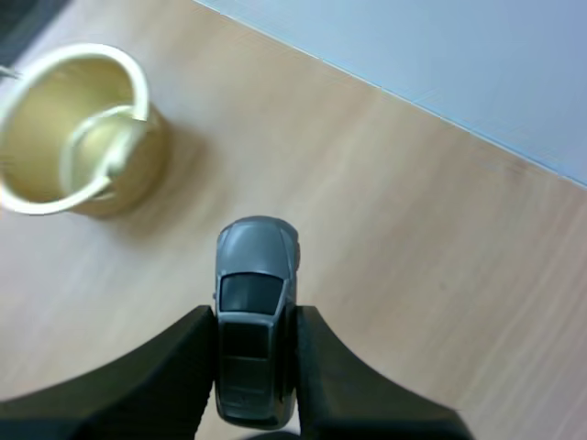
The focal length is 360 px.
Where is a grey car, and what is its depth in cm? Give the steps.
Position in the image: (258, 252)
Edge pixels: (218, 321), (293, 323)
Apparent size = sqrt((293 - 218)^2 + (323 - 321)^2) = 75 px
Physical size: about 2.2 cm
Distance from the camera = focal length * physical size / apparent size = 360 * 2.2 / 75 = 10.6 cm
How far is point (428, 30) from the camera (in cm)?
31.2
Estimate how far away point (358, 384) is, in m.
0.06
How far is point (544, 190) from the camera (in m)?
0.27
